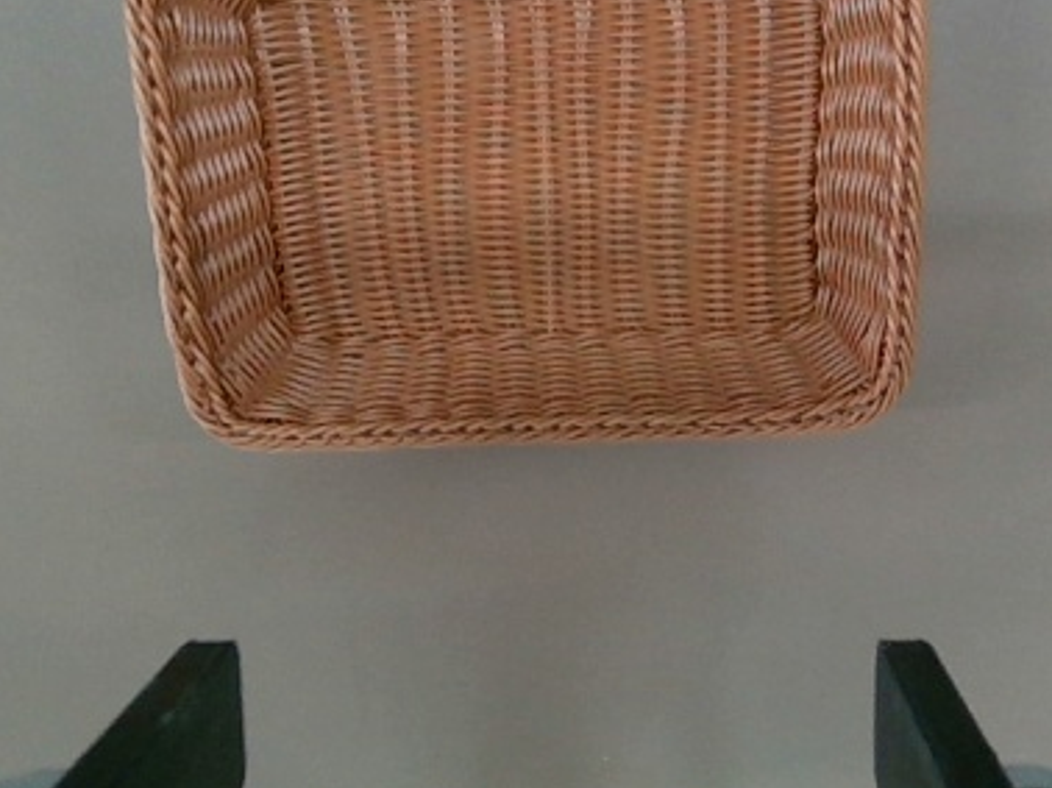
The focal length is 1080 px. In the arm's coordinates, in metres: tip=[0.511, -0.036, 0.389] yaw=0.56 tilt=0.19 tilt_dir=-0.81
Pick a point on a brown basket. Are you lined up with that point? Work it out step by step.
Brown basket: at (190, 190)
Spot straight below the gripper: (575, 169)
Gap right in the picture ~ -0.170 m
Gap up in the picture ~ 0.005 m
Picture right, in the arm's axes = (cos(yaw), sin(yaw)) = (cos(0.56), sin(0.56)) = (0.847, 0.531)
Picture up, in the arm's axes = (-sin(yaw), cos(yaw)) = (-0.531, 0.847)
Move = gap right * picture right + gap up * picture up = -0.170 * (0.847, 0.531) + 0.005 * (-0.531, 0.847) = (-0.147, -0.086) m
Target = tip + move = (0.511, -0.036) + (-0.147, -0.086) = (0.364, -0.122) m
Length of the move = sqrt((-0.147)**2 + (-0.086)**2) = 0.170 m
Lined up (within 0.02 m)? 0.170 >= 0.02, so no
